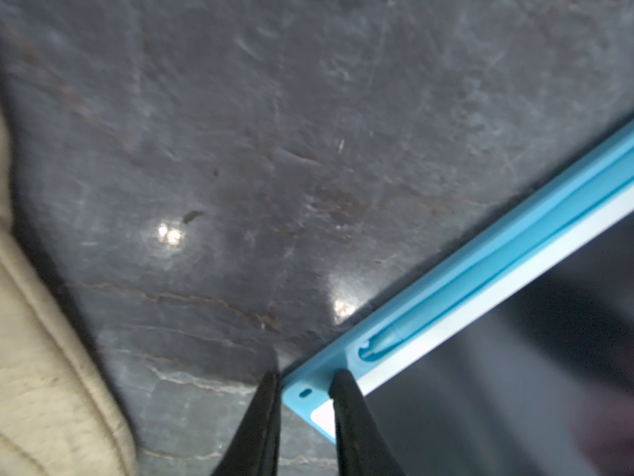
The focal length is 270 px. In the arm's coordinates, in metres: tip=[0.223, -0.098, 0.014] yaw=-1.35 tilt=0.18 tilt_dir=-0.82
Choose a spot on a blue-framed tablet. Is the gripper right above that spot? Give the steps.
Blue-framed tablet: pixel (500, 265)
Where the gripper would land: (299, 385)
Gap right in the picture ≈ 0.066 m
Gap up in the picture ≈ 0.042 m
Picture right, in the arm's axes = (cos(yaw), sin(yaw)) = (cos(-1.35), sin(-1.35)) = (0.219, -0.976)
Picture up, in the arm's axes = (-sin(yaw), cos(yaw)) = (0.976, 0.219)
Move = gap right × picture right + gap up × picture up = 0.066 × (0.219, -0.976) + 0.042 × (0.976, 0.219) = (0.055, -0.055) m
New position = tip + move = (0.223, -0.098) + (0.055, -0.055) = (0.278, -0.153) m
Length of the move = √(0.055² + (-0.055)²) = 0.078 m
Lined up (within 0.02 m)? 0.078 ≥ 0.02, so no
